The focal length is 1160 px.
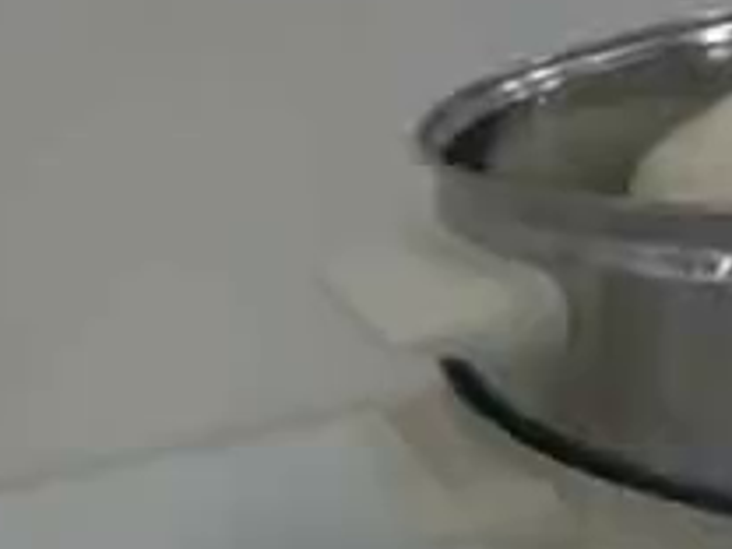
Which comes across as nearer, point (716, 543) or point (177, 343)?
point (716, 543)

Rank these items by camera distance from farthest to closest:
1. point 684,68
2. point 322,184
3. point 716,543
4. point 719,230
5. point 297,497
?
point 322,184 > point 297,497 > point 684,68 > point 716,543 > point 719,230

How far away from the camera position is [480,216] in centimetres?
32.5

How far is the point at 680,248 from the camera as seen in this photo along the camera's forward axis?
27.4 centimetres

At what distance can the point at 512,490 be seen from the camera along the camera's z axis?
33.2cm

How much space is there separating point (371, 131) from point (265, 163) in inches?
2.42

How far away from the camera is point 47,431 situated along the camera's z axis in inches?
26.60

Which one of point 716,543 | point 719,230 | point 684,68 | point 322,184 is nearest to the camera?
point 719,230

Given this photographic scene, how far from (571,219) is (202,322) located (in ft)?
1.363

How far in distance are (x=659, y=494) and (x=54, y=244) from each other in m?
0.433

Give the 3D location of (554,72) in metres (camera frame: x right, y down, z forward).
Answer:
(0.069, -0.077, 0.471)

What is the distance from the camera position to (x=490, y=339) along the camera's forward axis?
0.991 ft

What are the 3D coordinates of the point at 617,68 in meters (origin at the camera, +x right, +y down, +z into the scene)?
(0.094, -0.079, 0.483)

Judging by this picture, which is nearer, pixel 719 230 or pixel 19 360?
pixel 719 230

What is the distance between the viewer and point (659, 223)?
10.83 inches

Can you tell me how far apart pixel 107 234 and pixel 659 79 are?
0.309 metres

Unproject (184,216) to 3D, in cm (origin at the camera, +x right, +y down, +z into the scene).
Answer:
(-10.4, -3.3, 65.9)

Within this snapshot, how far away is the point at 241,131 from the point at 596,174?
0.237 metres

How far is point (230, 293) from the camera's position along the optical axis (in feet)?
2.227

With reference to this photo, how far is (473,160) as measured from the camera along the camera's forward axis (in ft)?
1.409

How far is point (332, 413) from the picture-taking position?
70.2 centimetres

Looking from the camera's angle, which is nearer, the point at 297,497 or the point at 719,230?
the point at 719,230

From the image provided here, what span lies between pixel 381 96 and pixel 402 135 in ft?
0.084
